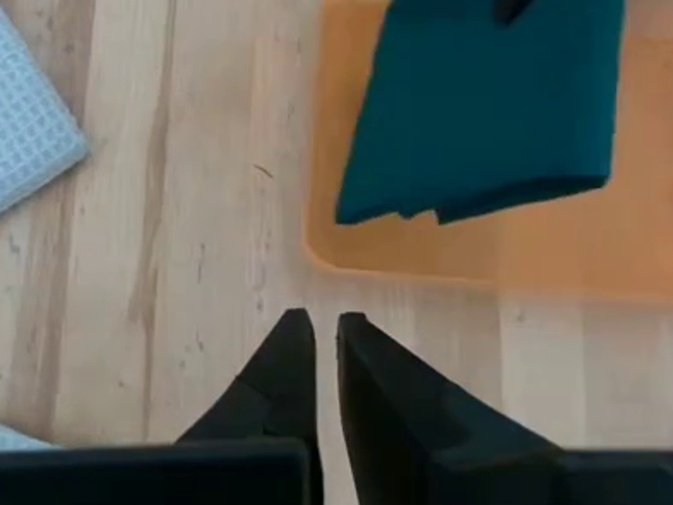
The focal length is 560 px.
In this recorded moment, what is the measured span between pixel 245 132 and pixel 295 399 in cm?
25.4

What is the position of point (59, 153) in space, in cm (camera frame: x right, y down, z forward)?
(-14.2, -5.1, 27.1)

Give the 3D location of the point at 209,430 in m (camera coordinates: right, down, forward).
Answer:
(-0.014, 0.020, 0.062)

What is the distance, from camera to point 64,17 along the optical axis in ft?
0.982

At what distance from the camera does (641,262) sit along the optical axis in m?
0.328

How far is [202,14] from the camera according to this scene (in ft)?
1.026

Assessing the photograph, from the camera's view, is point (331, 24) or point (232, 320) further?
point (331, 24)

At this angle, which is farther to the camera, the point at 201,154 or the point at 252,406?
the point at 201,154

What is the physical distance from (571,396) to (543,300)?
0.052m

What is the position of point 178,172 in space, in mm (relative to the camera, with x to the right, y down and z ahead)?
(-86, -44, 295)

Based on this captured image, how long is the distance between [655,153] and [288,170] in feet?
0.703

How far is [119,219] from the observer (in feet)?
0.937

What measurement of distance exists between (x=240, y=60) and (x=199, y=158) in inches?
2.48

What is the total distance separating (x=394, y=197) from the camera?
0.240 metres

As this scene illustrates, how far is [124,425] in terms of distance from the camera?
0.884 ft

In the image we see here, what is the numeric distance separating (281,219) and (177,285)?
6.5 centimetres

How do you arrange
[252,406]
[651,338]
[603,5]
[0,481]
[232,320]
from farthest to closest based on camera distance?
[651,338]
[232,320]
[603,5]
[252,406]
[0,481]

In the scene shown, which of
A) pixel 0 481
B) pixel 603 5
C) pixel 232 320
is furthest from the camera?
pixel 232 320

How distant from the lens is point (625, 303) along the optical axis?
0.323m

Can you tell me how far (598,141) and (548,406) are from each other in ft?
0.575

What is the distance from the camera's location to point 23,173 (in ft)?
0.869

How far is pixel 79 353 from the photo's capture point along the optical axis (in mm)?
271

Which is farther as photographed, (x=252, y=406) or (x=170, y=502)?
(x=252, y=406)
